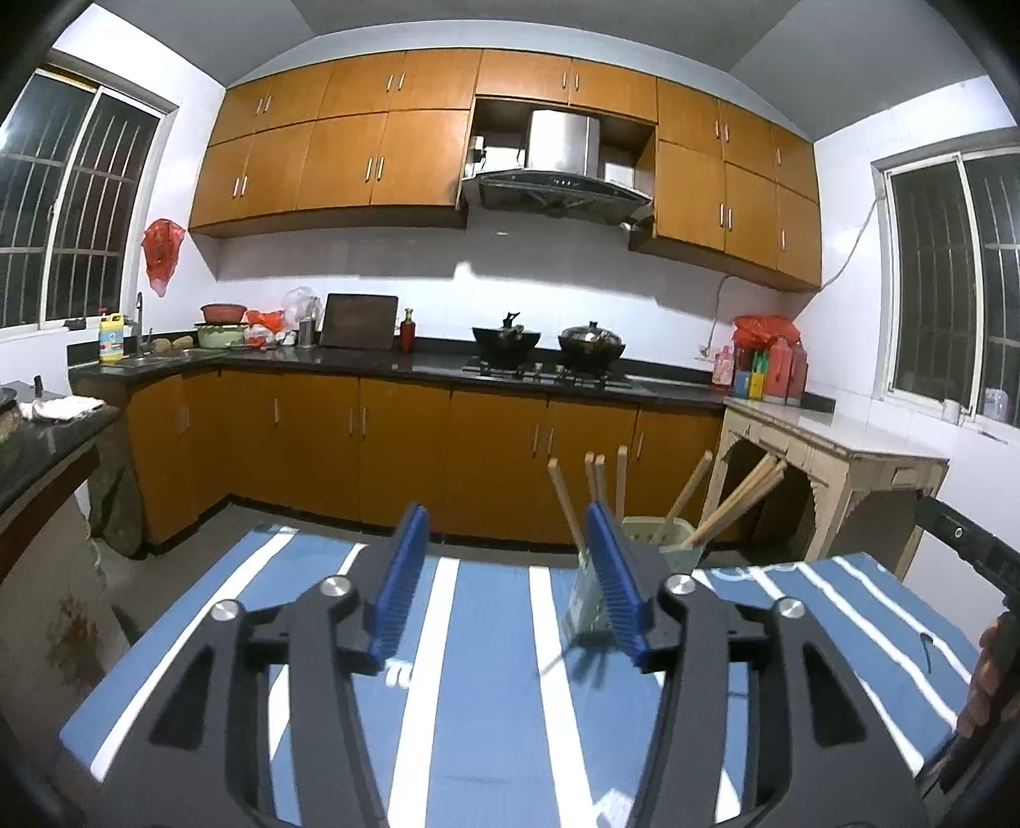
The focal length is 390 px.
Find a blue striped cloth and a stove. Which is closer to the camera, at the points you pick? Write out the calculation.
Blue striped cloth: pixel (490, 728), depth ≈ 27.9 cm
Stove: pixel (529, 372), depth ≈ 171.0 cm
Compare the depths: 27.9 < 171.0
Closer to the camera: blue striped cloth
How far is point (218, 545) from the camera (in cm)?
131.4
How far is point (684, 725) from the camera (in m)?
0.043
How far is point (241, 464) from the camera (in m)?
1.614
